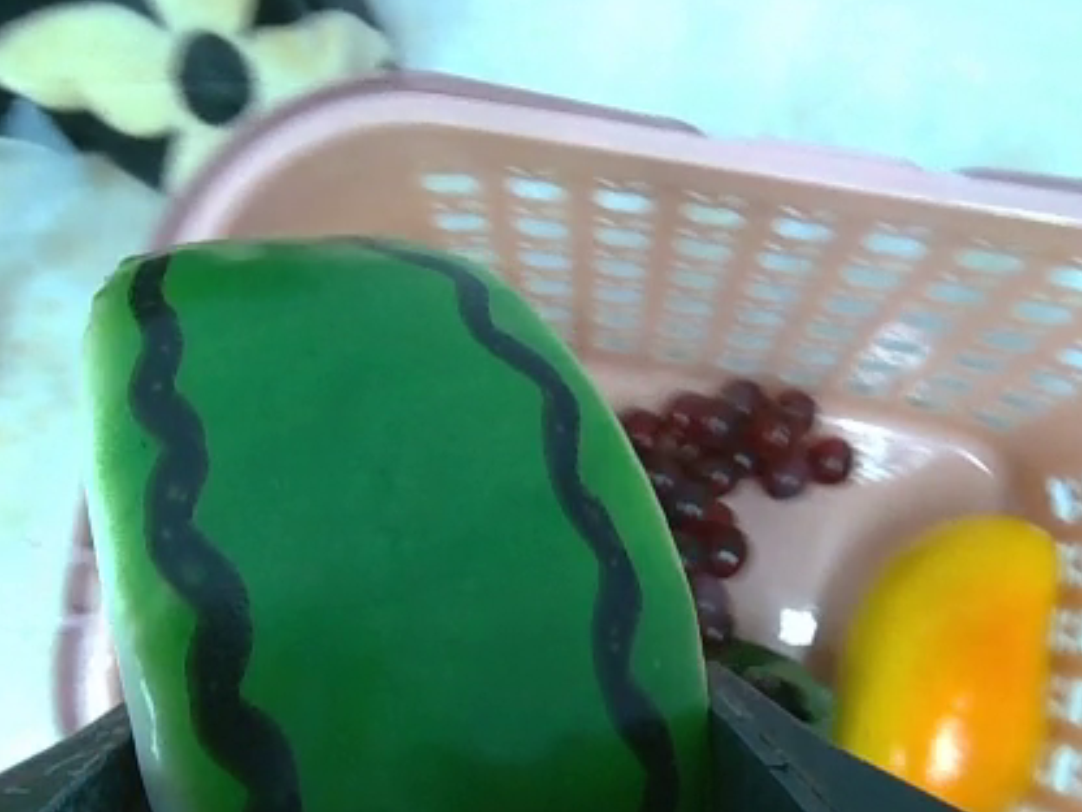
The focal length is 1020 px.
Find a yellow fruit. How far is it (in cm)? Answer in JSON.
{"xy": [942, 683], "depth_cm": 31.8}
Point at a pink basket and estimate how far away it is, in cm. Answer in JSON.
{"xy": [1075, 357], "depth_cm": 29.2}
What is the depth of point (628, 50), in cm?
40.1
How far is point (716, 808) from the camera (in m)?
0.118
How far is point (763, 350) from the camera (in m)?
0.345
